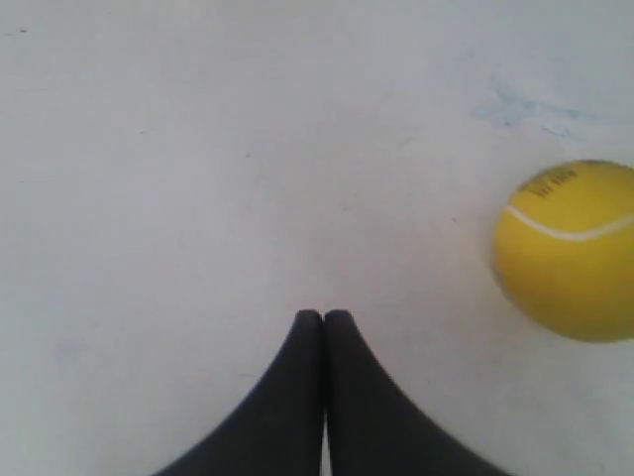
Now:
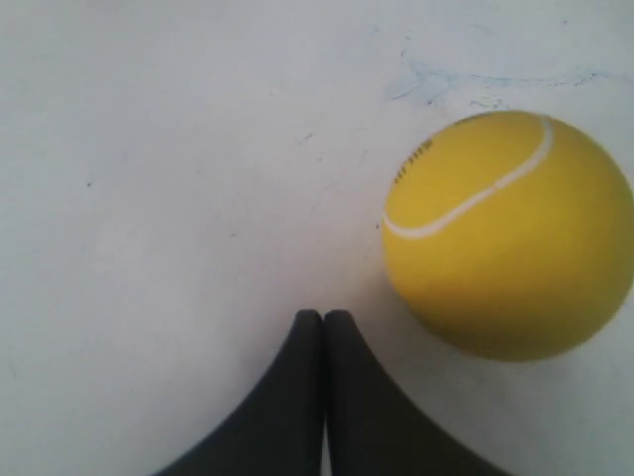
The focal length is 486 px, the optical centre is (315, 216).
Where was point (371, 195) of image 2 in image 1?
[450, 196]
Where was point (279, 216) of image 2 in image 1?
[378, 201]
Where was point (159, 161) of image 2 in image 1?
[295, 146]
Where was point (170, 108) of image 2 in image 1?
[305, 105]
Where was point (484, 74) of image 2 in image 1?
[558, 106]
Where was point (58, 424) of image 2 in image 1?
[222, 321]
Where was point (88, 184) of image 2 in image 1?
[245, 157]
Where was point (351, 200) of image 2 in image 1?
[433, 197]
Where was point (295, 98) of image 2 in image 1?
[400, 108]
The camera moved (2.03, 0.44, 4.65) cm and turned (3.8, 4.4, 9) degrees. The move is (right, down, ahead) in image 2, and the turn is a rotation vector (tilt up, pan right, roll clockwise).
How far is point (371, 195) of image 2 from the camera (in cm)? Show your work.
In image 1: (450, 196)
Lens distortion: small
With the camera's turn undone = (450, 196) rotated by (-3.8, -4.4, -9) degrees = (408, 211)
Disparity in x = 408 - 371 = 37 px
Pixels from centre = 408 - 315 = 93 px
Depth = (focal length * move right - pixels from centre * move ahead) / disparity = (486 * 2.03 - 93 * 4.65) / 37 = (986.58 - 432.45) / 37 = 554.13 / 37 = 15.0 cm
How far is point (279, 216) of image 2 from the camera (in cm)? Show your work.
In image 1: (378, 201)
Lens distortion: small
With the camera's turn undone = (378, 201) rotated by (-3.8, -4.4, -9) degrees = (340, 226)
Disparity in x = 340 - 279 = 61 px
Pixels from centre = 340 - 315 = 25 px
Depth = (focal length * move right - pixels from centre * move ahead) / disparity = (486 * 2.03 - 25 * 4.65) / 61 = (986.58 - 116.25) / 61 = 870.33 / 61 = 14.3 cm
